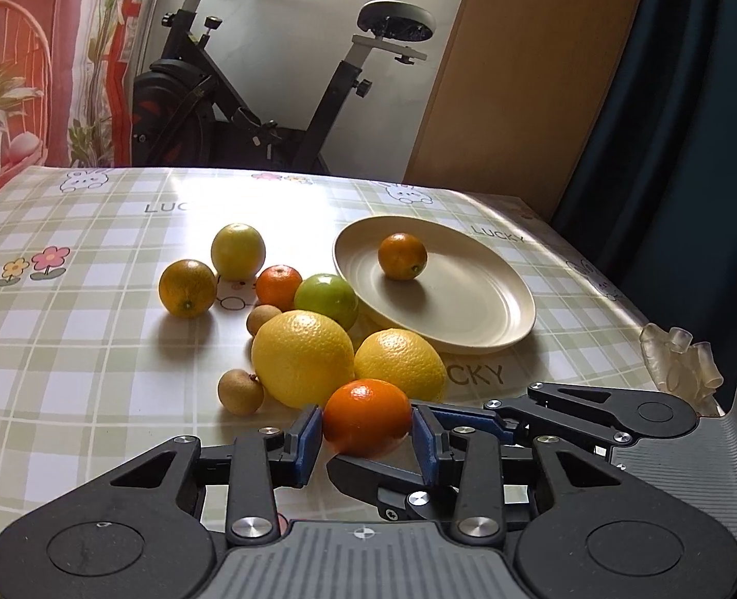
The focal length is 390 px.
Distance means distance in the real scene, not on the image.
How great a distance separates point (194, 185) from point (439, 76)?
468mm

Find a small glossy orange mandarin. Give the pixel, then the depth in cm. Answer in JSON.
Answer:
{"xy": [366, 416], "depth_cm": 13.5}

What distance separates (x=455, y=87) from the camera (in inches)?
24.10

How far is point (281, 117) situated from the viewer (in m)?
1.272

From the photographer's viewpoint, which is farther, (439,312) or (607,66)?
(607,66)

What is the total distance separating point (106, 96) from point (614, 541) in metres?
1.207

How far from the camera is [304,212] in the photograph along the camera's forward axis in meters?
0.421

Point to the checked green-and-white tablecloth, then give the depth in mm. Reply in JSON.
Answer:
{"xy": [64, 336], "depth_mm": 209}

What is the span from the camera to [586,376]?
1.033ft

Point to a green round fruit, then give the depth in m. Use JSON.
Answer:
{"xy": [327, 300], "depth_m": 0.254}

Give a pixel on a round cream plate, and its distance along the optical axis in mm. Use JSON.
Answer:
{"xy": [476, 325], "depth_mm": 328}

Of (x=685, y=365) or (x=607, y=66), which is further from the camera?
(x=607, y=66)

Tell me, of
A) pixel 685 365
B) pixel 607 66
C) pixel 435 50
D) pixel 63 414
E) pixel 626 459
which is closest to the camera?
pixel 626 459

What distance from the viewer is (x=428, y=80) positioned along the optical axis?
1.129 m

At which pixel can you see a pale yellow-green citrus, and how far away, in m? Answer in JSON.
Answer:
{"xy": [238, 252], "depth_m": 0.282}

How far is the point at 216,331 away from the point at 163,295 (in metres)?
0.046

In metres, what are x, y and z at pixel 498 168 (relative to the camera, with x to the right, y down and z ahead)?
(0.250, -0.255, 0.686)

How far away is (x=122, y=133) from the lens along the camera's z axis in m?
0.908

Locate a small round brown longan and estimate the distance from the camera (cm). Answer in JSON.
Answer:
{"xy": [240, 392], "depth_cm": 19.9}

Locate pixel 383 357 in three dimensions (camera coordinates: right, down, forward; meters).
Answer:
(0.009, 0.032, 0.211)

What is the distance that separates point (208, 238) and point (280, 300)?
124 millimetres

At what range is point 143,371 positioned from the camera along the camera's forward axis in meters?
0.211

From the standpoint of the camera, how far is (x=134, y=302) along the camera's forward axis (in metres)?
0.253
